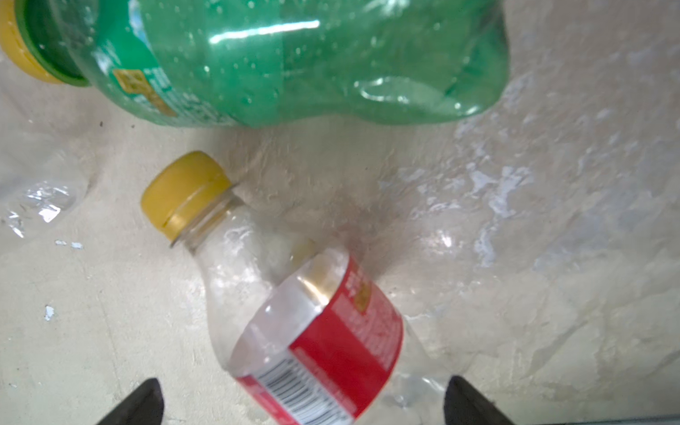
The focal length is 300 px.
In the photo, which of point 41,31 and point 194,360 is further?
point 194,360

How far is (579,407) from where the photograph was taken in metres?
0.161

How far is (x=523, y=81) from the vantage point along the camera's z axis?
12.3 centimetres

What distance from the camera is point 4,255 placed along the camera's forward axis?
145 millimetres

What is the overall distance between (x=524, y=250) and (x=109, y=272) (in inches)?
7.96

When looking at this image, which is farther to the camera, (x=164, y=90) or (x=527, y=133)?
(x=527, y=133)

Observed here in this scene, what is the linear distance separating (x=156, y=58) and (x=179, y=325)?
13.3cm

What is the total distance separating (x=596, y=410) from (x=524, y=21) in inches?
6.77

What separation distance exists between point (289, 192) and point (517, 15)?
0.102 meters

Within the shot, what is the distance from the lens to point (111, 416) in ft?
0.223

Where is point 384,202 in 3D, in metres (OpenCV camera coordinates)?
(0.018, -0.004, 0.135)

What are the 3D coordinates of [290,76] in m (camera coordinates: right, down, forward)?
(-0.012, -0.030, 0.072)

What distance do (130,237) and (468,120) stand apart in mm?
162

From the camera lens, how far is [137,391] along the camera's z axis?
0.078 metres

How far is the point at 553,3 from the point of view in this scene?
117 mm

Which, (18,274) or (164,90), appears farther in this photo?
(18,274)

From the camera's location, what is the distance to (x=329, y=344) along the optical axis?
3.34 inches

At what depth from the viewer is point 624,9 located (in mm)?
117

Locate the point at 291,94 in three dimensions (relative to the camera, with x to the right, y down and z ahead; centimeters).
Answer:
(-1.3, -2.7, 7.7)

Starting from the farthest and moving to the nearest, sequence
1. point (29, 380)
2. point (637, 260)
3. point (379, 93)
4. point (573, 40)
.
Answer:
point (29, 380)
point (637, 260)
point (573, 40)
point (379, 93)

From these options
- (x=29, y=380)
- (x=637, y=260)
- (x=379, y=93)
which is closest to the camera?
(x=379, y=93)

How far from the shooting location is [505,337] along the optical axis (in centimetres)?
15.1

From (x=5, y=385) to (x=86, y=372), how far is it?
68 millimetres
